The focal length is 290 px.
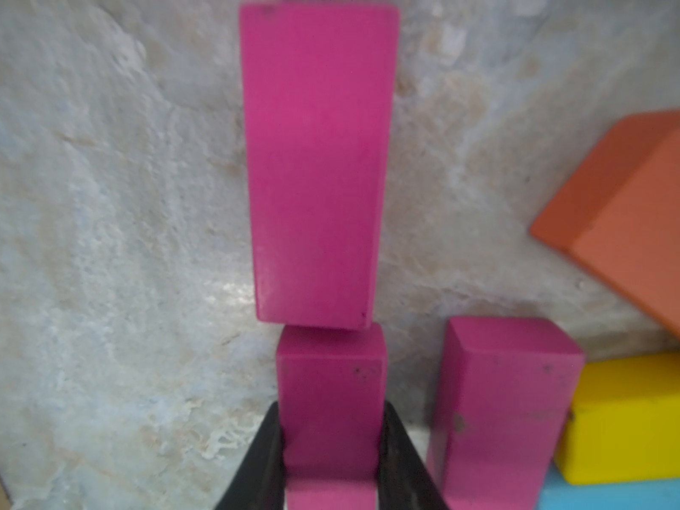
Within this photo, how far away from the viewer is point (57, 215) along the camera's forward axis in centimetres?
8.3

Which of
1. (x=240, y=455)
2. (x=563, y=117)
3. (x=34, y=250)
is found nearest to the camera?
(x=563, y=117)

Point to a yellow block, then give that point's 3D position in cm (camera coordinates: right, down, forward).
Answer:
[664,429], at (8.5, 4.2, 7.5)

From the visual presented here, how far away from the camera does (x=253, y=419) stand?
0.335 feet

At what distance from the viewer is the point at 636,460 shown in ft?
0.259

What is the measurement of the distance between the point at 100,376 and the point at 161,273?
48mm

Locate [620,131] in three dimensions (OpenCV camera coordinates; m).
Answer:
(0.061, -0.025, 0.062)

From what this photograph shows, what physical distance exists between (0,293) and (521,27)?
0.163 metres

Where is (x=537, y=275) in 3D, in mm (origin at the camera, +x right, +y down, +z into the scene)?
(55, 5, 79)

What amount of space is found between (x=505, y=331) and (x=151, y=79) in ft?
0.356

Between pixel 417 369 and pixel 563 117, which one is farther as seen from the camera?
pixel 417 369

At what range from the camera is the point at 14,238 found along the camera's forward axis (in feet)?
0.281

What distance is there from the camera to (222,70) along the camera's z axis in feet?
0.224

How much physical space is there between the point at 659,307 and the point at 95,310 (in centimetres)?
15.3

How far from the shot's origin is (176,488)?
0.117 metres

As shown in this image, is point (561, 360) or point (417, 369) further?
point (417, 369)

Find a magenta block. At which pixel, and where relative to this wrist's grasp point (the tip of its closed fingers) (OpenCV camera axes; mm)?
[331, 388], offset (-2, -19, -23)

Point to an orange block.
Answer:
[673,239]

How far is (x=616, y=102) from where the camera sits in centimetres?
6.5

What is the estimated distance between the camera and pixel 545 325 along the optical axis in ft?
0.256
